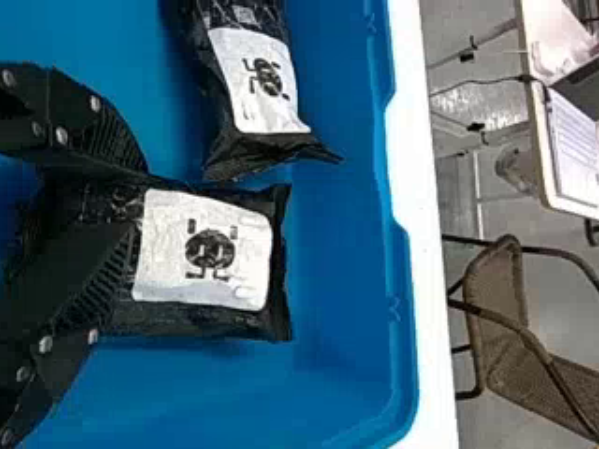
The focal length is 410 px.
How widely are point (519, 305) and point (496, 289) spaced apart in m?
0.186

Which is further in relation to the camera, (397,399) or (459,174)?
(459,174)

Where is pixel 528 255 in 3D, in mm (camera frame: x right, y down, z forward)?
(1554, 210, 2852)

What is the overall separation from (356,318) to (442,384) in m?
0.207

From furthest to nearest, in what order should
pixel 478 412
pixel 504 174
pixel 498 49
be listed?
1. pixel 498 49
2. pixel 478 412
3. pixel 504 174

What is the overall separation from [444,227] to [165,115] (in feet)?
6.236

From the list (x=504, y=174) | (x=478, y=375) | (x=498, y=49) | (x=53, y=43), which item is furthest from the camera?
(x=498, y=49)

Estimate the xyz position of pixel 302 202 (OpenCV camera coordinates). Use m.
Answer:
(0.001, -0.015, 0.292)

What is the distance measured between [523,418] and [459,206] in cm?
135.8

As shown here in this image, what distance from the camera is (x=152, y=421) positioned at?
0.203 meters

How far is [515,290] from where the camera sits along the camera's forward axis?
4.660ft

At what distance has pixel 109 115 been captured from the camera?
150mm

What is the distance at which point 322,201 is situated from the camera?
28.1cm

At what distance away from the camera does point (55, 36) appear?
204mm

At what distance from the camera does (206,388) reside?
23.5 centimetres

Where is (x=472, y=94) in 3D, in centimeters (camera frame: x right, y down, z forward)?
(96.7, -73.2, 233.2)

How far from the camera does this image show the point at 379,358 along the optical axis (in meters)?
0.245

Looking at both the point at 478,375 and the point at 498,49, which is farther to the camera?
the point at 498,49

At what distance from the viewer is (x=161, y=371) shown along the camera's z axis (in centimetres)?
22.2

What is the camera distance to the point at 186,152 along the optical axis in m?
0.247

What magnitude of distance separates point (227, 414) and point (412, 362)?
11.0cm

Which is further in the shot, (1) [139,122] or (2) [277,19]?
(2) [277,19]

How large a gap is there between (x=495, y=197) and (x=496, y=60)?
3.578 ft
